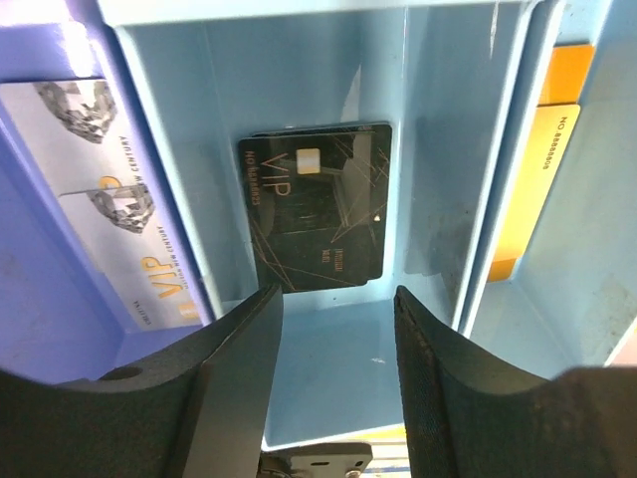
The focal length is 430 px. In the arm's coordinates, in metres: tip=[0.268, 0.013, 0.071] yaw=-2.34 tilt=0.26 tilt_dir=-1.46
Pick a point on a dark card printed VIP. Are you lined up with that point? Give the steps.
Dark card printed VIP: at (316, 169)
Spot straight below the gripper: (319, 216)
Error right in the picture ≈ 0.000 m
Error up in the picture ≈ 0.023 m
Picture right, in the arm's axes = (cos(yaw), sin(yaw)) = (cos(-2.34), sin(-2.34)) = (-0.696, -0.718)
Picture up, in the arm's axes = (-sin(yaw), cos(yaw)) = (0.718, -0.696)
Move = error right × picture right + error up × picture up = 0.000 × (-0.696, -0.718) + 0.023 × (0.718, -0.696) = (0.017, -0.016) m
Goal = tip + move = (0.268, 0.013) + (0.017, -0.016) = (0.285, -0.003) m
Distance to move = √(0.017² + (-0.016)²) = 0.023 m
Lined up (within 0.02 m)? 0.023 ≥ 0.02, so no
